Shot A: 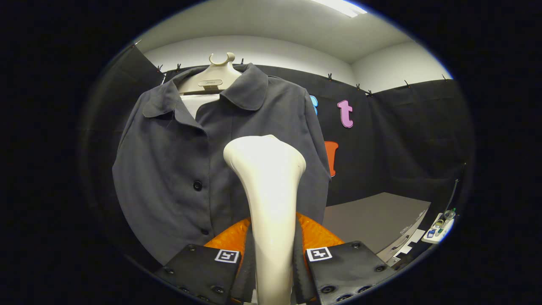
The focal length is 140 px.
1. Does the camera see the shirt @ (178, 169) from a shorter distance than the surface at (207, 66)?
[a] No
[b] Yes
b
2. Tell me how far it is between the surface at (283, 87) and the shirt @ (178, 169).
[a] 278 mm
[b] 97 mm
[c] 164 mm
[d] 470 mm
a
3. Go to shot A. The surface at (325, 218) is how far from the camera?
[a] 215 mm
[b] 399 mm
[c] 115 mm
b
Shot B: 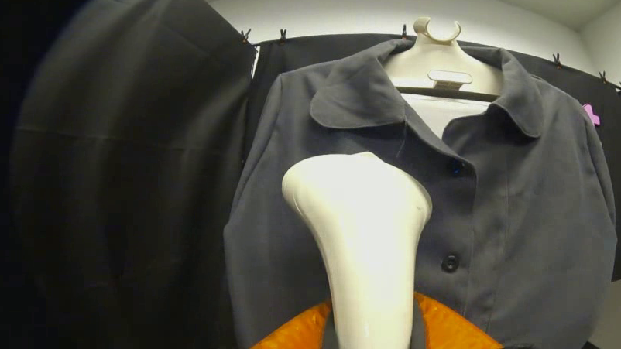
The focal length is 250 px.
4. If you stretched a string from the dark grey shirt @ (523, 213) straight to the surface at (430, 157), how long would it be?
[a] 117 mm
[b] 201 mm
a
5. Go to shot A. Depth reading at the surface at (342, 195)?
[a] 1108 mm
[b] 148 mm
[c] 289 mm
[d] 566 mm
a
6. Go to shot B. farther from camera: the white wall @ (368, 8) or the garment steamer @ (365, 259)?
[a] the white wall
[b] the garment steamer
a
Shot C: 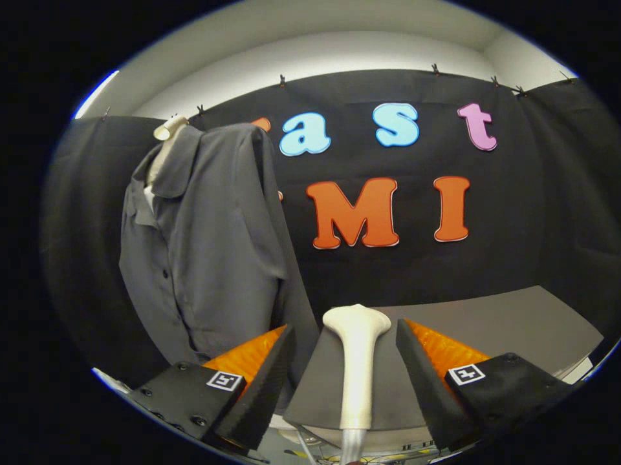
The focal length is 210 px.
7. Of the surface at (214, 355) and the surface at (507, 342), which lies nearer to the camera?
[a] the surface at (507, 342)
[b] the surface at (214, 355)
a
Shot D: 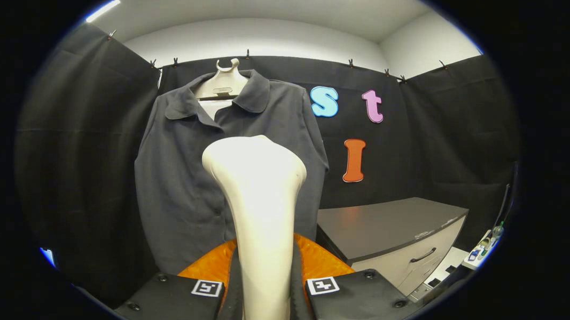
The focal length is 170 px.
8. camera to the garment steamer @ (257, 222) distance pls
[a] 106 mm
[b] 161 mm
a
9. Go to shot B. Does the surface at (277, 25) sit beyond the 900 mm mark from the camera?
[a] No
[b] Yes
b
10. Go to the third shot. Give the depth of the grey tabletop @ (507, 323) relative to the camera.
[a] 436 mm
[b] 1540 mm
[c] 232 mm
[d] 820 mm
c
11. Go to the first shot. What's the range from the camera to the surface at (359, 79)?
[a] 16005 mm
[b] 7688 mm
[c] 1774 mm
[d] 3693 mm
c
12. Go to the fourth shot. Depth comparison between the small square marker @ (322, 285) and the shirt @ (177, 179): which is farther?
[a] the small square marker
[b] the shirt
b
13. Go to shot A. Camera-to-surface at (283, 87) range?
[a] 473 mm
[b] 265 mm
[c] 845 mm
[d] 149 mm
b
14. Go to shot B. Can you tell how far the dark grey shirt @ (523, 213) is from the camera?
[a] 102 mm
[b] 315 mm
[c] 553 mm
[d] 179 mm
d
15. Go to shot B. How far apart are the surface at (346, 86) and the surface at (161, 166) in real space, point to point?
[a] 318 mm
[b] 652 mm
b
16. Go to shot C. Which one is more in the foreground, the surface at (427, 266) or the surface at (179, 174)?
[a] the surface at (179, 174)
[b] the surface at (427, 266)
a
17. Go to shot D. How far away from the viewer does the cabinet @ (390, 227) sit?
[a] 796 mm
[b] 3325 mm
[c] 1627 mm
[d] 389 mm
d
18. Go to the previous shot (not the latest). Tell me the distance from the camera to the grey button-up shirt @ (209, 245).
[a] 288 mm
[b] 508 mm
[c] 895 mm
a
